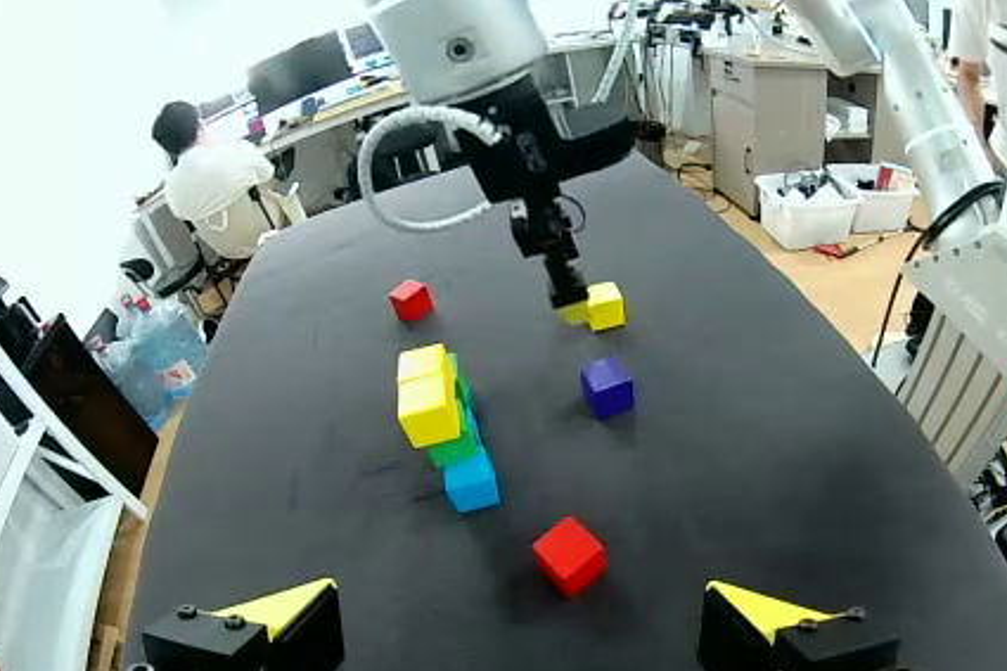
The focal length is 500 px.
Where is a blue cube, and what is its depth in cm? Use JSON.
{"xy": [472, 489], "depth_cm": 32.5}
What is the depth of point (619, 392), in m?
0.36
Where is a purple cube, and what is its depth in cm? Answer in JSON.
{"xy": [603, 378], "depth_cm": 36.0}
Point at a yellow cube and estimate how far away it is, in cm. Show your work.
Pixel: (430, 401)
Opposite edges: (422, 377), (434, 445)
Apparent size = √((434 − 422)² + (445 − 377)²) = 69 px
Physical size ≈ 4.2 cm
Depth = focal length × physical size / apparent size = 500 × 4.2 / 69 = 30.4 cm
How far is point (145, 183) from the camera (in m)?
2.22
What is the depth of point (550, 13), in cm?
227.6
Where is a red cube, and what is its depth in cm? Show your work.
Pixel: (572, 556)
Opposite edges: (547, 575), (593, 538)
Apparent size = √((593 − 547)² + (575 − 538)²) = 59 px
Physical size ≈ 3.4 cm
Depth = focal length × physical size / apparent size = 500 × 3.4 / 59 = 28.8 cm
